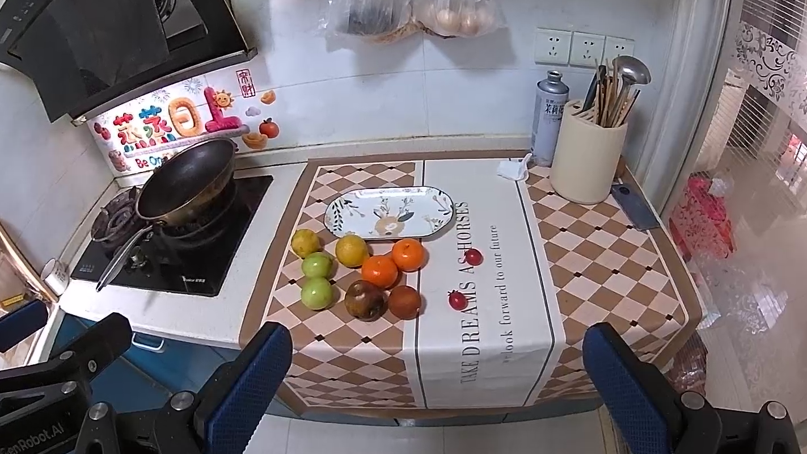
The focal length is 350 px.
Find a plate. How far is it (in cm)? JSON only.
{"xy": [375, 214], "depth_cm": 76.8}
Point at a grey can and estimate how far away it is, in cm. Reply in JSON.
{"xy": [551, 99], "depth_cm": 75.0}
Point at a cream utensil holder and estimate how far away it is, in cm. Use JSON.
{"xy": [588, 150], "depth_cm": 67.7}
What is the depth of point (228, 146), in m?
0.771
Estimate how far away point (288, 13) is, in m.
0.660
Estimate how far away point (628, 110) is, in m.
0.616
